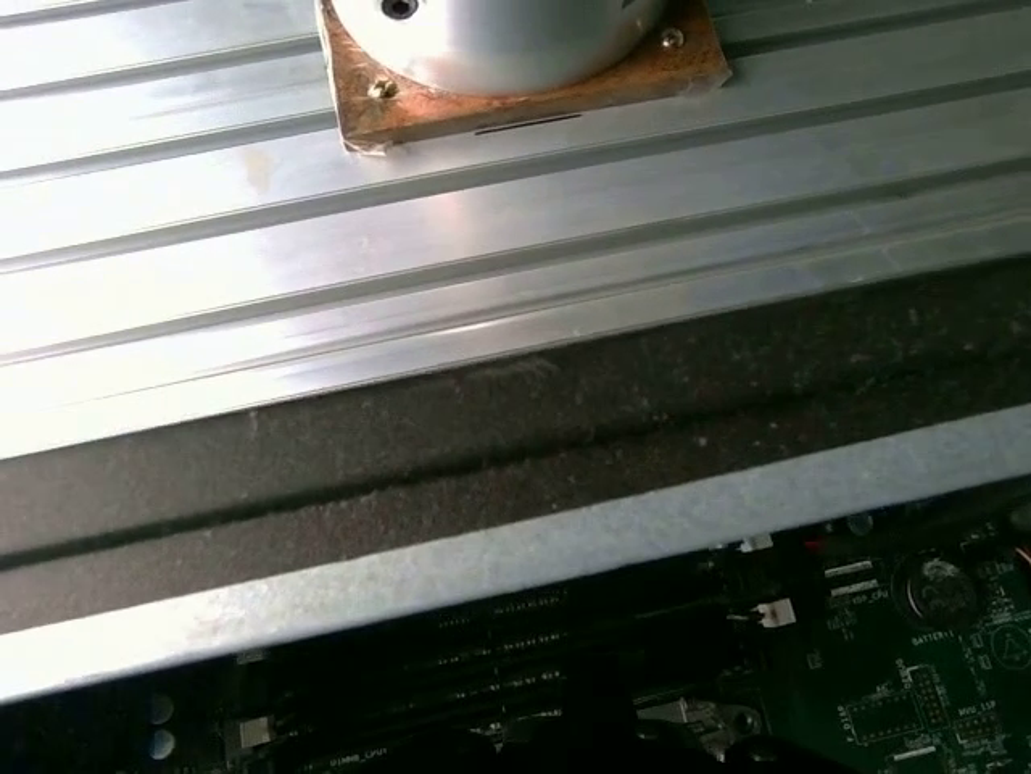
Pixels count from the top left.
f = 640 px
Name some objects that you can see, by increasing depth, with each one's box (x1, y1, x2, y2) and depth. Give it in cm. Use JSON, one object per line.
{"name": "green circuit board", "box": [756, 551, 1031, 774], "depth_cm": 18.5}
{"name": "silver metal cylinder", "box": [333, 0, 667, 95], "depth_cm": 23.6}
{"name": "copper-colored square plate", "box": [321, 0, 731, 152], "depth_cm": 25.2}

